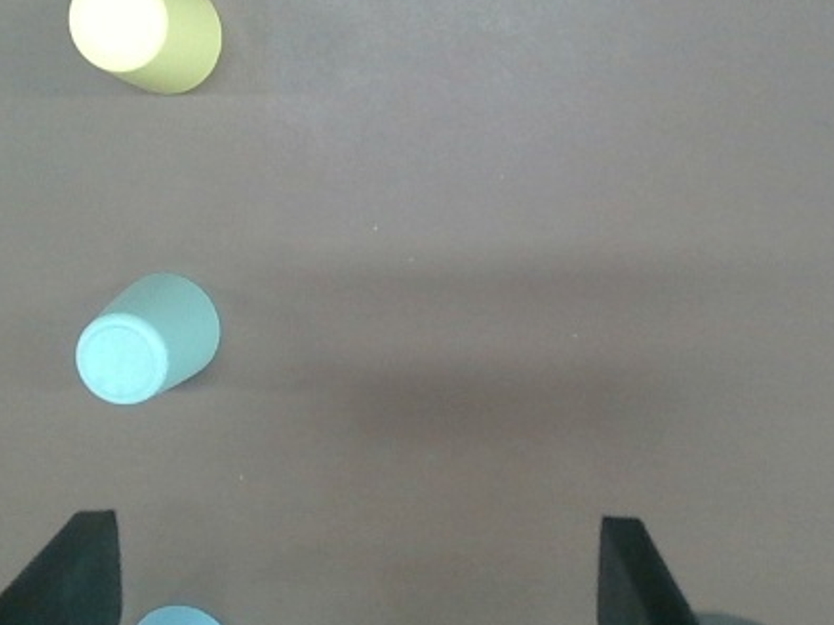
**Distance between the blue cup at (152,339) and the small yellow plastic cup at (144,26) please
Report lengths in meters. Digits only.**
0.179

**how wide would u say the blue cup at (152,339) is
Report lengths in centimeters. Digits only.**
6.4

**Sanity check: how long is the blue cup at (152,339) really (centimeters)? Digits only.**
9.7

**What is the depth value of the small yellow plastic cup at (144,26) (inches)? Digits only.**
17.4

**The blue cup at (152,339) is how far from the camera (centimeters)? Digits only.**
48.0

